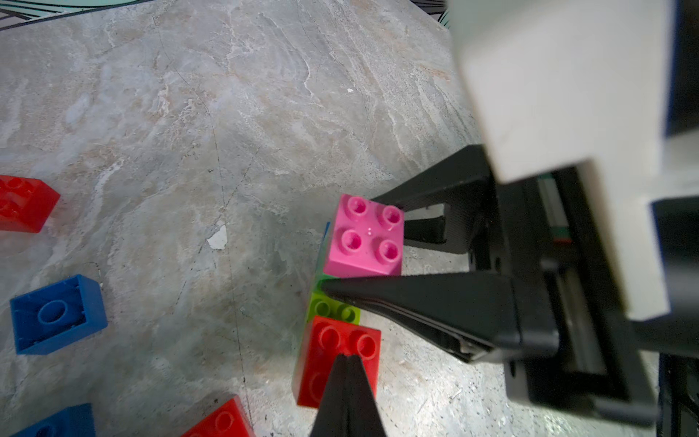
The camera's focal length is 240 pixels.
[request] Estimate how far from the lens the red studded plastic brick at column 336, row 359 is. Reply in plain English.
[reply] About 9cm.
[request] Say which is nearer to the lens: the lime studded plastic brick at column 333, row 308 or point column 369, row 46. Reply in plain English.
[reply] The closer one is the lime studded plastic brick at column 333, row 308.
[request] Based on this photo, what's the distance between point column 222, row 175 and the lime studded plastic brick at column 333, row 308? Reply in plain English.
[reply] Looks like 17cm.
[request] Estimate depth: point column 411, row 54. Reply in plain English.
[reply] Somewhere near 40cm.
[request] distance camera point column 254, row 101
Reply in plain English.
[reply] About 28cm from the camera.
